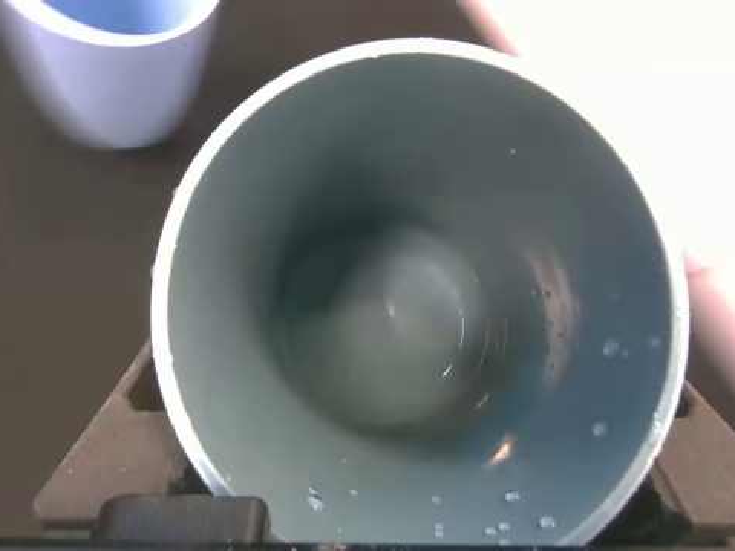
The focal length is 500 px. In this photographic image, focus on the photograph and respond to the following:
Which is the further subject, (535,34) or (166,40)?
(535,34)

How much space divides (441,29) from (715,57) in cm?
18.6

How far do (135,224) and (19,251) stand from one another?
5.4 centimetres

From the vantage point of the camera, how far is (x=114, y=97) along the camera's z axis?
0.206 metres

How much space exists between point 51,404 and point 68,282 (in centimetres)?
5.8

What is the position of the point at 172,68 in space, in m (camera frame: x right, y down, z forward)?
(-0.079, -0.084, 0.200)

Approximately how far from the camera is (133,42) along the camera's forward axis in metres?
0.175

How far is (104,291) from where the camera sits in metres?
0.242

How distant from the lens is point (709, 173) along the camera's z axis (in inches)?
14.94

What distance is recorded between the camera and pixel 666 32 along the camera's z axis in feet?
1.129

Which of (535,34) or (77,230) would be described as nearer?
(77,230)

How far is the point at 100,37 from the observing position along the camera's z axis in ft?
0.567

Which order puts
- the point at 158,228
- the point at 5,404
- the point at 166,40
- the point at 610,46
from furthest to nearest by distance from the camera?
the point at 610,46
the point at 158,228
the point at 5,404
the point at 166,40

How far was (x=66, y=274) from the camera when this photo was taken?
237 millimetres

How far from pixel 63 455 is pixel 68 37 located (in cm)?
17.4

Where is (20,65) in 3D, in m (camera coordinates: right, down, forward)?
(-0.181, -0.110, 0.253)

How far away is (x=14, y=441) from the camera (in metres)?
0.212

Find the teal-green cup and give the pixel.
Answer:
(420, 308)
